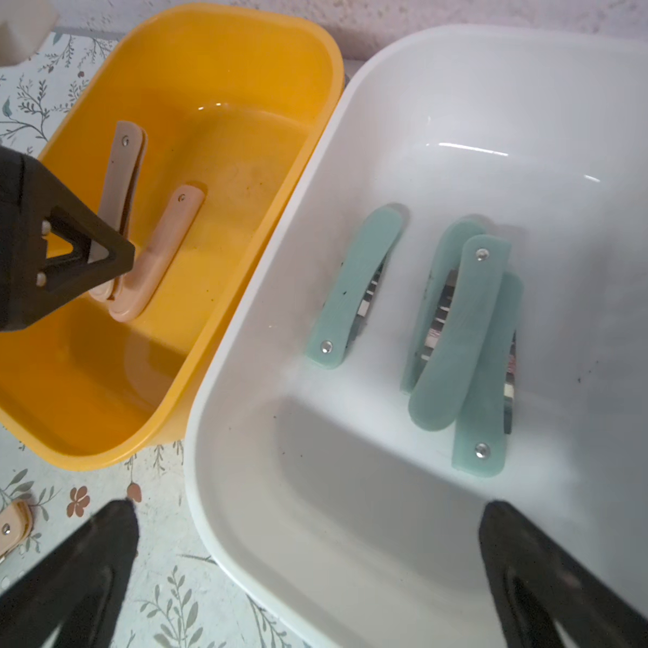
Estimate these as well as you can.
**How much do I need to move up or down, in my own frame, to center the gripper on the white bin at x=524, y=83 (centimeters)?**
Up 10.5 centimetres

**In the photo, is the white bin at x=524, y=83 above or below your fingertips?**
Above

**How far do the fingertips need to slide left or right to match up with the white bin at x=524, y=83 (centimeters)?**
Right 10.8 centimetres

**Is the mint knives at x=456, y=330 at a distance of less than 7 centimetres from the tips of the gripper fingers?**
Nope

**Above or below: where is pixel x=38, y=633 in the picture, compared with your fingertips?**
Below

